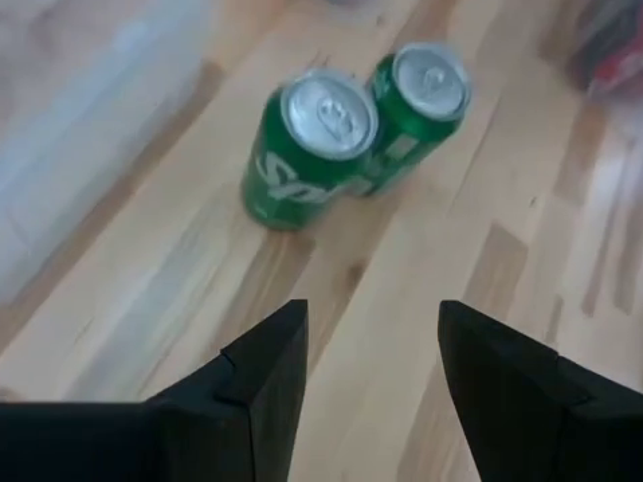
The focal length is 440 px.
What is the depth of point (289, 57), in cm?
37.7
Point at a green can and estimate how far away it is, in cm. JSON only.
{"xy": [419, 86], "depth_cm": 25.8}
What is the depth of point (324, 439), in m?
0.310
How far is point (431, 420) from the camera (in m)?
0.340
